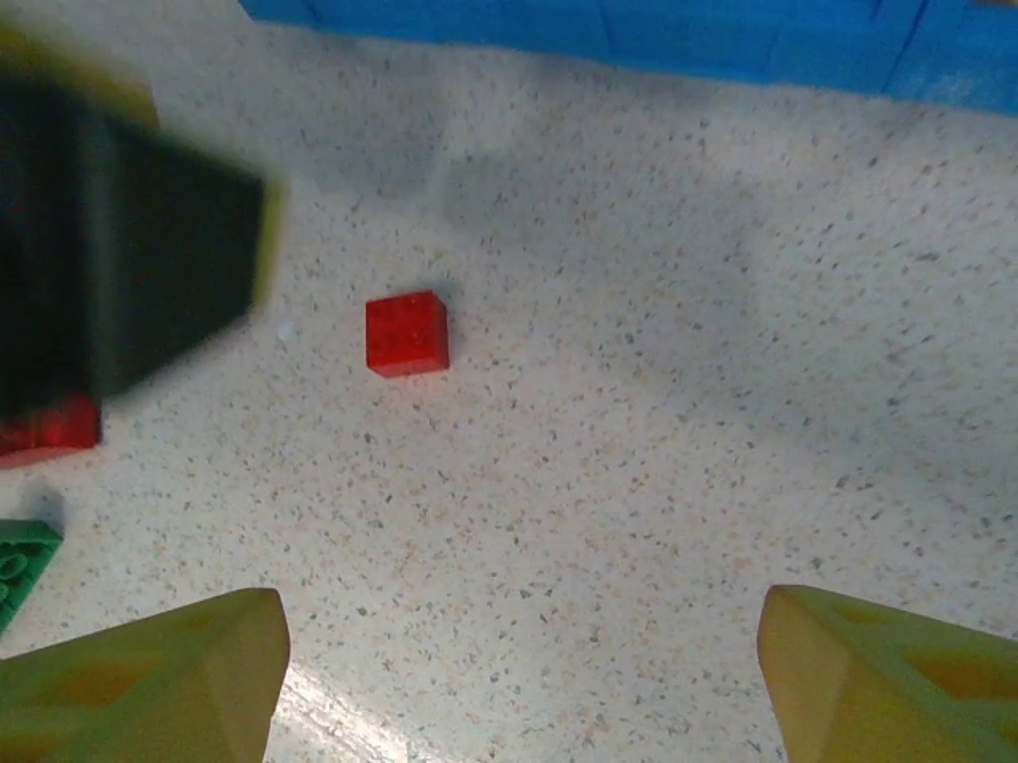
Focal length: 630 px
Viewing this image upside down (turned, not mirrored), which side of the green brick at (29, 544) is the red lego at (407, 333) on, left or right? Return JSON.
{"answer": "left"}
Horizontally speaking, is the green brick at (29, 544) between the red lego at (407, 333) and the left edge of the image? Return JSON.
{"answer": "yes"}
